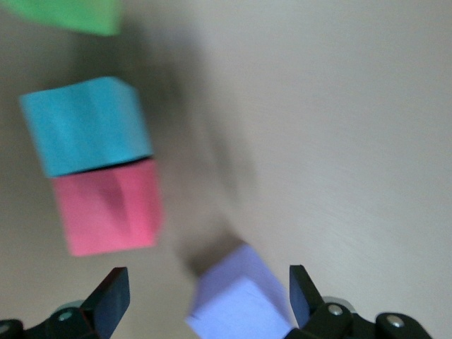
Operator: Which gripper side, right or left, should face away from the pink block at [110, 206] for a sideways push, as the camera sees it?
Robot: right
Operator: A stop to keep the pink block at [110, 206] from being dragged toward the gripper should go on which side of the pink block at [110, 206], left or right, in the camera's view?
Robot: right
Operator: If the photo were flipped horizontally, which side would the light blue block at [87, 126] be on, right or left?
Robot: right
